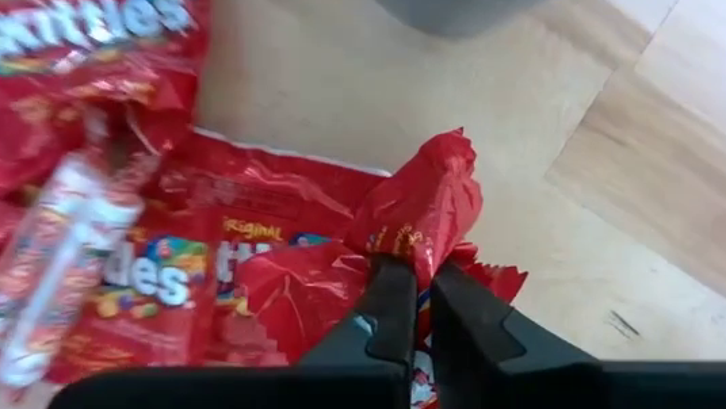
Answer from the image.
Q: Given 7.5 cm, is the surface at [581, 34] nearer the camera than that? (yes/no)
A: No.
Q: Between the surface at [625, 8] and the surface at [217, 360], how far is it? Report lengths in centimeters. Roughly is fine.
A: The actual distance between the surface at [217, 360] and the surface at [625, 8] is close to 17 cm.
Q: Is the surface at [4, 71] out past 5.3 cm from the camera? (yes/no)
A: Yes.
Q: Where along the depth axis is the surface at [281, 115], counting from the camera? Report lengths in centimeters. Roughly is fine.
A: The camera is separated from the surface at [281, 115] by 14 cm.
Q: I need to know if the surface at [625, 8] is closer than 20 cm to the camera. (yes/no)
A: Yes.
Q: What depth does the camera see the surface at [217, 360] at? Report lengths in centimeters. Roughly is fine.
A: Judging by eye, the surface at [217, 360] is 14 cm from the camera.
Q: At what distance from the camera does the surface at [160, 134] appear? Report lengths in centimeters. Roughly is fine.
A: The surface at [160, 134] sits 13 cm from the camera.
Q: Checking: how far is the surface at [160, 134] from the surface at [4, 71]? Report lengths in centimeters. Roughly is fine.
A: The direct distance between the surface at [160, 134] and the surface at [4, 71] works out to 4 cm.
